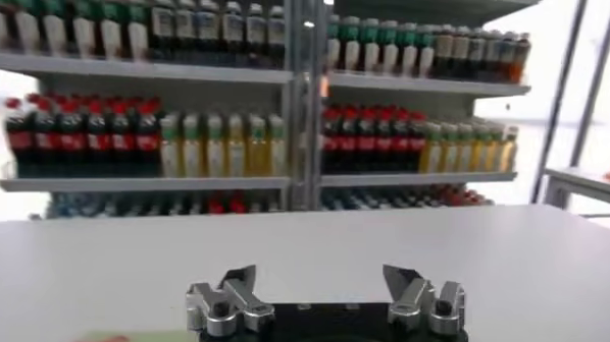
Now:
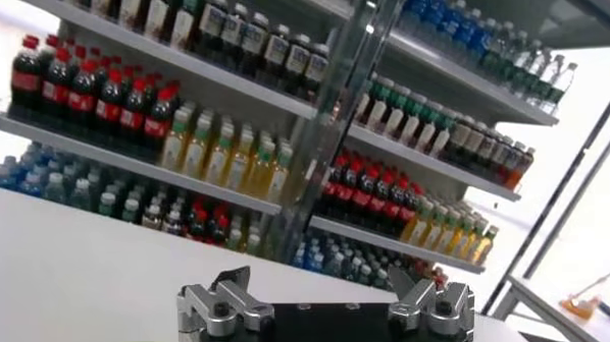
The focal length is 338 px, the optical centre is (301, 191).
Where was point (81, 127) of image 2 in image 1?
[82, 165]
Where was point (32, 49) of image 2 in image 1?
[15, 108]
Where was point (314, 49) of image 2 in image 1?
[269, 13]
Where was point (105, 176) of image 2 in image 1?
[121, 205]
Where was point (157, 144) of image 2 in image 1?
[154, 156]
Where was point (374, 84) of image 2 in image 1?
[340, 27]
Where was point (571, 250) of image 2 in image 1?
out of view
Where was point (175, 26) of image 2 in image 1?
[132, 41]
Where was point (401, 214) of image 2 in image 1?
[411, 145]
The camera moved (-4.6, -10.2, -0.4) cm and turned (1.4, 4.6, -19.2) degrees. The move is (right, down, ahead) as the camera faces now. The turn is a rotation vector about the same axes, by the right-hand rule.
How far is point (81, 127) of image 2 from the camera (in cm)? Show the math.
Same point in image 1: (82, 165)
Lens distortion: small
With the camera's turn undone = (82, 165) rotated by (-1.4, -4.6, 19.2) degrees = (64, 93)
Parallax in y = 93 - 127 = -34 px
Pixels from centre = 93 - 191 = -98 px
Depth = (focal length * move down - pixels from centre * move ahead) / parallax = (338 * (-10.2) - (-98) * (-0.4)) / (-34) = (-3447.6 - 39.2) / (-34) = -3486.8 / (-34) = 102.6 cm
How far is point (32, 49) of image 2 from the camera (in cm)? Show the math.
Same point in image 1: (15, 108)
Lens distortion: small
With the camera's turn undone = (15, 108) rotated by (-1.4, -4.6, 19.2) degrees = (15, 12)
Parallax in y = 12 - 49 = -37 px
Pixels from centre = 12 - 191 = -179 px
Depth = (focal length * move down - pixels from centre * move ahead) / parallax = (338 * (-10.2) - (-179) * (-0.4)) / (-37) = (-3447.6 - 71.6) / (-37) = -3519.2 / (-37) = 95.1 cm
